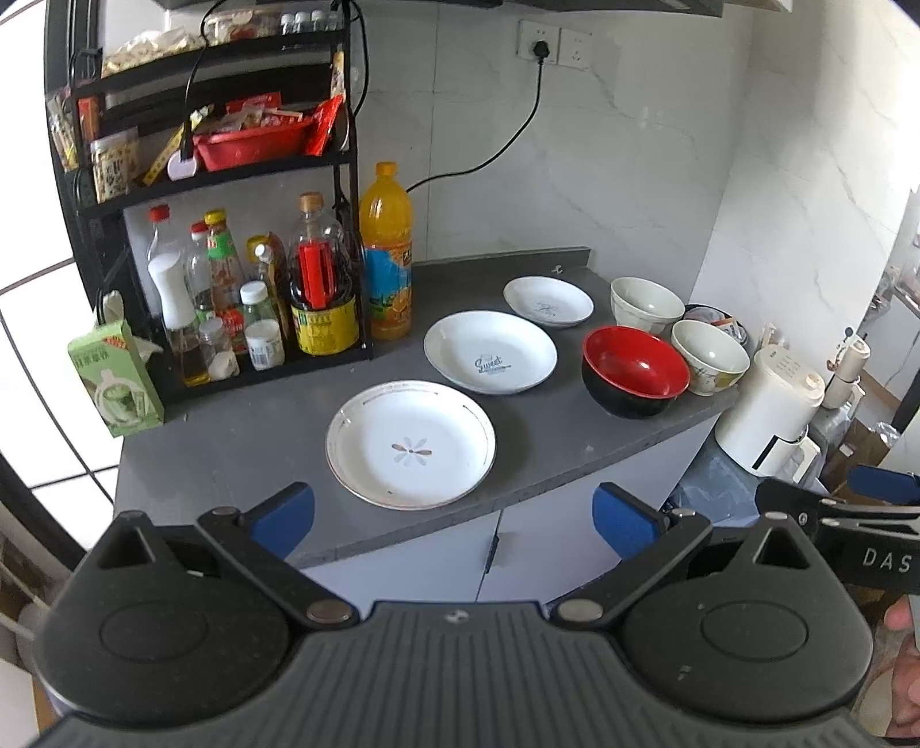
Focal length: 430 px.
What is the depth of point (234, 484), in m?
0.473
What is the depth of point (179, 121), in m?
0.460
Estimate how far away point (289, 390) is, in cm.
60.9
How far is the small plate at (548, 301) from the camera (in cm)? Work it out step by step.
Actual span ~ 17.6 cm
Edges: (504, 287), (590, 316)
Apparent span = sqrt((590 - 504)**2 + (316 - 287)**2) = 91 px
Depth = focal length * actual span / apparent span = 430 * 17.6 / 91 = 83.2 cm
